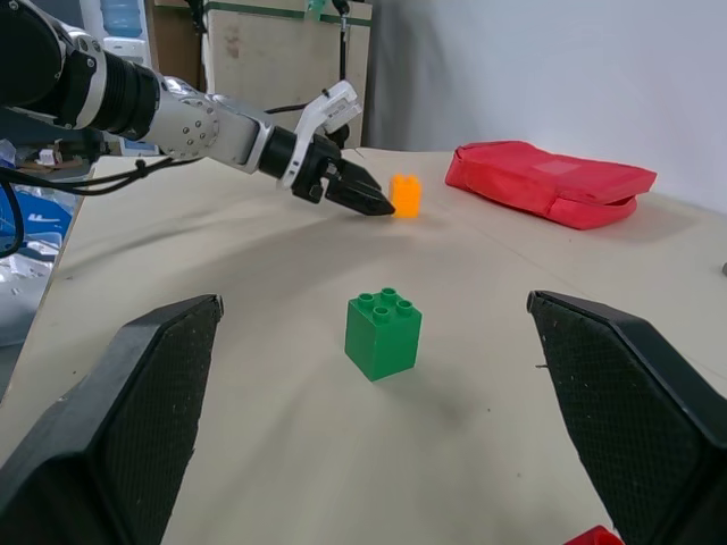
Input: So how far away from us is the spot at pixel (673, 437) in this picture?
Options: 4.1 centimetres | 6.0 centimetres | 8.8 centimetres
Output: 6.0 centimetres
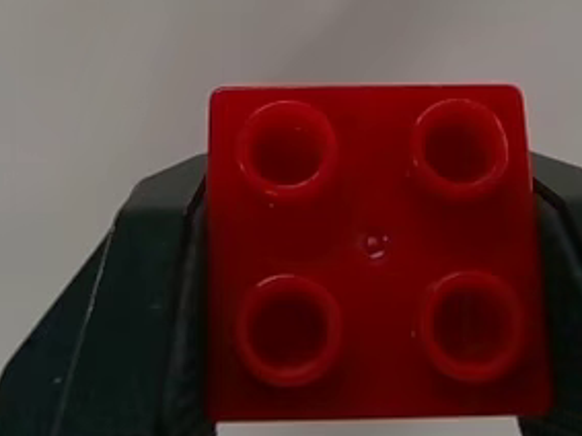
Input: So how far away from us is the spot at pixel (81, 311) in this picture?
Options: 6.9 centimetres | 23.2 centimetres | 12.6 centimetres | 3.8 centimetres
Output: 6.9 centimetres
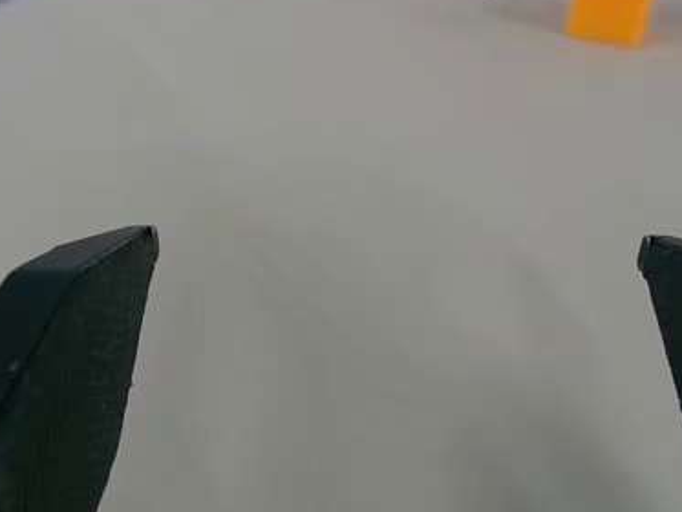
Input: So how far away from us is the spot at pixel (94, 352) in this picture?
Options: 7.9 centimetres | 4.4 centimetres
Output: 7.9 centimetres
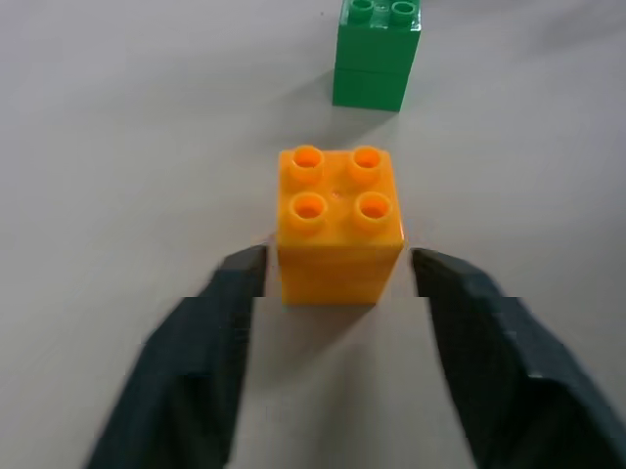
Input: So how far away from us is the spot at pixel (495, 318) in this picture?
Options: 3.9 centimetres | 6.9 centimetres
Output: 6.9 centimetres
